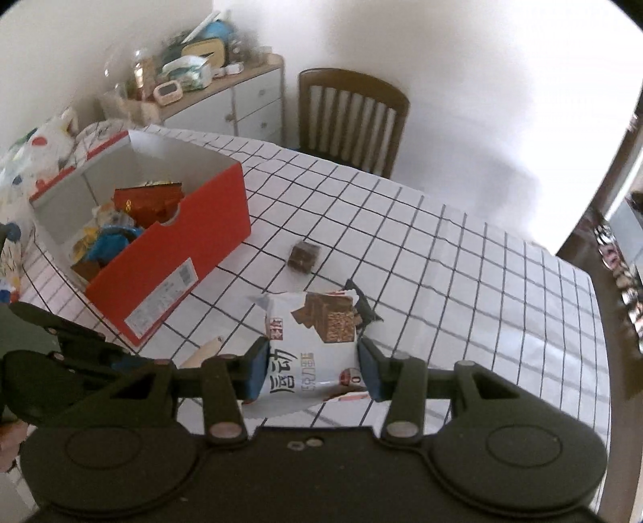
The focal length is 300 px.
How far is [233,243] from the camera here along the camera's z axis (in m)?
0.35

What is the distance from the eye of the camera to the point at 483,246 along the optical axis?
15.01 inches

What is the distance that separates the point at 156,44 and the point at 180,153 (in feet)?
2.25

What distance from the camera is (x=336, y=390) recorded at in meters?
0.13

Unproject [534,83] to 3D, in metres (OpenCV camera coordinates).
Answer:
(0.675, -0.586, 0.591)

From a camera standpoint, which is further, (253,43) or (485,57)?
(253,43)

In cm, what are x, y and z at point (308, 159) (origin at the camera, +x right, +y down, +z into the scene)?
(-1.2, -19.9, 49.1)

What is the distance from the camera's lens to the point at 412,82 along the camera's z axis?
2.633ft

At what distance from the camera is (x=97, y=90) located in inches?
23.73

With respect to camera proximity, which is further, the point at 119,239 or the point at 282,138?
the point at 282,138

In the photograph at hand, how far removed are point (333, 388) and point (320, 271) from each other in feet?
0.73

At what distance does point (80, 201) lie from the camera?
354 millimetres

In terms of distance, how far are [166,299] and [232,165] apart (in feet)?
0.50

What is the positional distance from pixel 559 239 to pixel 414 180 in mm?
664

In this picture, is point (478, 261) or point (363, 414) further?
point (478, 261)

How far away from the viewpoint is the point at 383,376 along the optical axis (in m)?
0.10

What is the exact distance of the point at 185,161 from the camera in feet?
1.14
